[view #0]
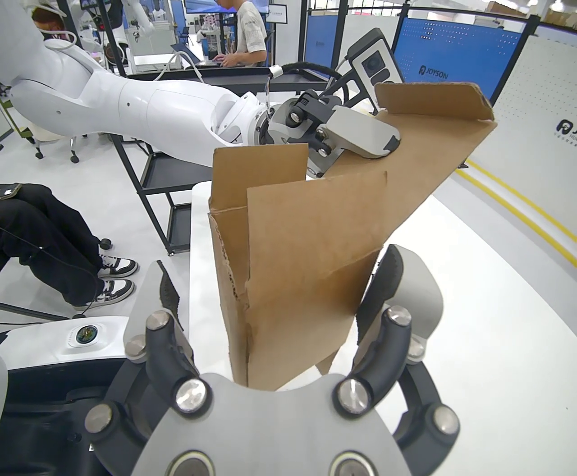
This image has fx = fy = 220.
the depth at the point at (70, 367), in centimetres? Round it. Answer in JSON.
{"result_cm": 47}

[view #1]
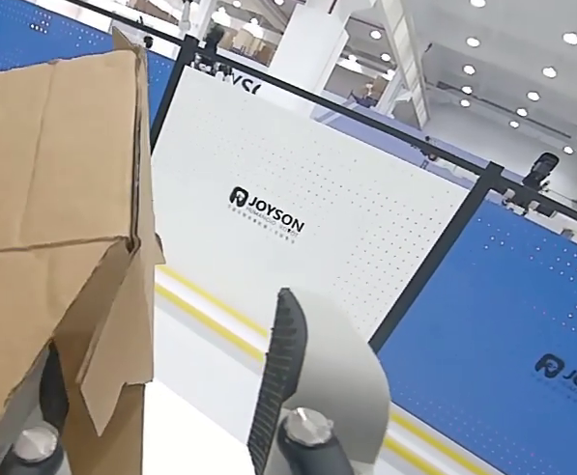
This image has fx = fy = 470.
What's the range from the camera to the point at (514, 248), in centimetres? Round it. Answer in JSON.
{"result_cm": 199}

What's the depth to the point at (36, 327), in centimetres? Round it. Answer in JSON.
{"result_cm": 10}

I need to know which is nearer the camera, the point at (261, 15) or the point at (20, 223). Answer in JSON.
{"result": "point at (20, 223)"}

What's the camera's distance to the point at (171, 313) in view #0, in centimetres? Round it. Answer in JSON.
{"result_cm": 9}

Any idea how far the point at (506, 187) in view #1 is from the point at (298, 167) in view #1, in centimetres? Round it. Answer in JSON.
{"result_cm": 82}

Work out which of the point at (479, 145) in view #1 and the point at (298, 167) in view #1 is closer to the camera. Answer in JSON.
{"result": "point at (298, 167) in view #1"}

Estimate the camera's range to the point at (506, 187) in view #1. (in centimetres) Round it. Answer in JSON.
{"result_cm": 201}

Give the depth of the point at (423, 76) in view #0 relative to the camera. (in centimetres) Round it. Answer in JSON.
{"result_cm": 196}

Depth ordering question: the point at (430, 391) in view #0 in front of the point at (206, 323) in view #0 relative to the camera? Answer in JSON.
{"result": true}

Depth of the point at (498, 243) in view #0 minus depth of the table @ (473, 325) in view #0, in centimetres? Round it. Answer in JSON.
{"result_cm": 96}

